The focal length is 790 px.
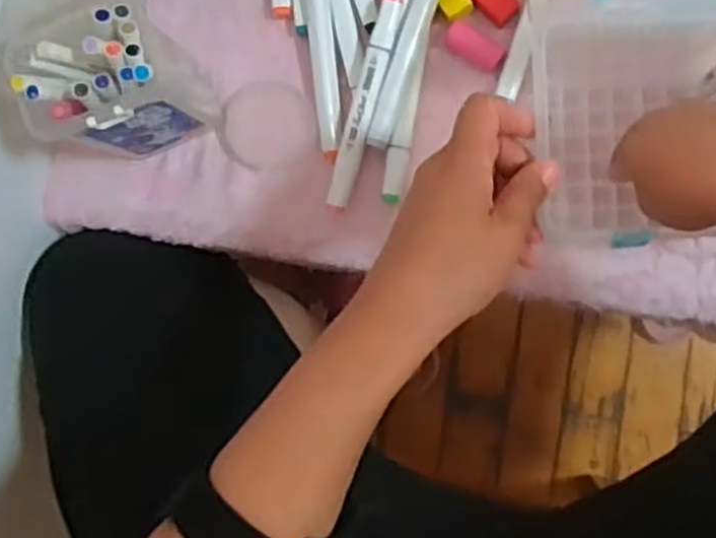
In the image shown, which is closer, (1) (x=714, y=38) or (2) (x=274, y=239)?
(1) (x=714, y=38)

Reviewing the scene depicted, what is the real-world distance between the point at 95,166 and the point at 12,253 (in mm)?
80

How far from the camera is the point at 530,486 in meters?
1.011

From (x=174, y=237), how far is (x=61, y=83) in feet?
0.482

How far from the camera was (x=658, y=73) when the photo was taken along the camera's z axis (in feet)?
1.659

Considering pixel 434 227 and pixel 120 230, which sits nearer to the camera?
pixel 434 227

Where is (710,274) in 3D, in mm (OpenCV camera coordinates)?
(242, 3, 520)

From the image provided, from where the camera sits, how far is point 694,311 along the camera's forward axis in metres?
0.527

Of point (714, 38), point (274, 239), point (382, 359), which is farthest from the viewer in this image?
point (274, 239)

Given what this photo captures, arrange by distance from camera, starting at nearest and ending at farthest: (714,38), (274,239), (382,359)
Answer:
(382,359) → (714,38) → (274,239)

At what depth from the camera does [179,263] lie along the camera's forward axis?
61.0 centimetres

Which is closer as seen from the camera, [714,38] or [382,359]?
[382,359]

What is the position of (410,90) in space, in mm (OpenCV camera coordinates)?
(37, -124, 534)

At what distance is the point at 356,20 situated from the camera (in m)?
0.547

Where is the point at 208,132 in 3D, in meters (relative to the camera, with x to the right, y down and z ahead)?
(-0.104, -0.099, 0.571)

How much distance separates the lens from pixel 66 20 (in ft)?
1.542

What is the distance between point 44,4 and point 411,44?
24.2 centimetres

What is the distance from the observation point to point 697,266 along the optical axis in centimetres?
52.2

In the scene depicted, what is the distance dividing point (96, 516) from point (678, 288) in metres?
0.419

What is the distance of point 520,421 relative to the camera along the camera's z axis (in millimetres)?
1017

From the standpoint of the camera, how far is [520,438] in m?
1.016

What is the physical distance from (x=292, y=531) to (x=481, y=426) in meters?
0.698

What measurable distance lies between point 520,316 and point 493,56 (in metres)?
0.542
